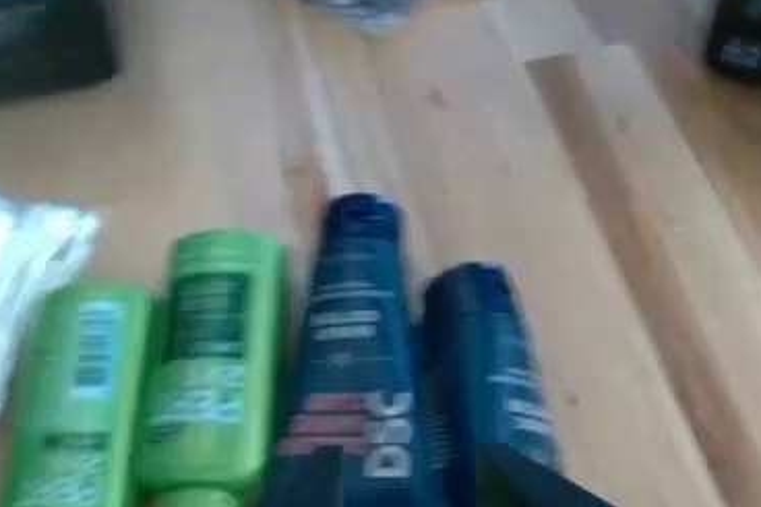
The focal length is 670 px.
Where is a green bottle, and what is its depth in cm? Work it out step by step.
Position in the image: (69, 489)
Edges: (11, 443), (128, 451)
Size in the image = √((128 - 11)² + (451 - 443)²) = 117 px
Real size ≈ 3.3 cm
Depth = focal length · real size / size in the image = 670 · 3.3 / 117 = 18.9 cm
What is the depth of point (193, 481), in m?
0.178
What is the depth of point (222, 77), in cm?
27.2
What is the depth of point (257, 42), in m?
0.280
